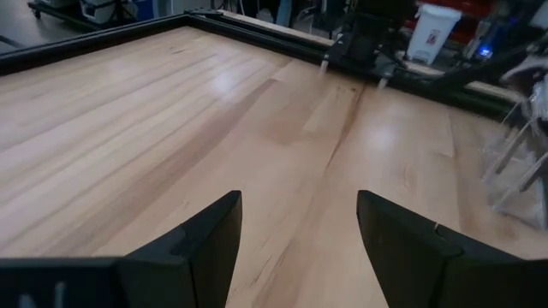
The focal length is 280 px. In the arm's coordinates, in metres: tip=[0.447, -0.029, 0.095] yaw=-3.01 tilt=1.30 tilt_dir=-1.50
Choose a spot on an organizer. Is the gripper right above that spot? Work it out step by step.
Organizer: at (514, 158)
Going straight down, the gripper lands: below the image
Error right in the image ≈ 0.269 m
Error up in the image ≈ 0.167 m
Image right, in the arm's axes = (cos(yaw), sin(yaw)) = (cos(-3.01), sin(-3.01)) = (-0.991, -0.131)
Image up, in the arm's axes = (-sin(yaw), cos(yaw)) = (0.131, -0.991)
Move = error right * image right + error up * image up = 0.269 * (-0.991, -0.131) + 0.167 * (0.131, -0.991) = (-0.245, -0.201) m
New position = tip + move = (0.447, -0.029) + (-0.245, -0.201) = (0.202, -0.230) m
Length of the move = sqrt((-0.245)^2 + (-0.201)^2) = 0.317 m
Lined up (within 0.02 m)? 0.317 >= 0.02, so no
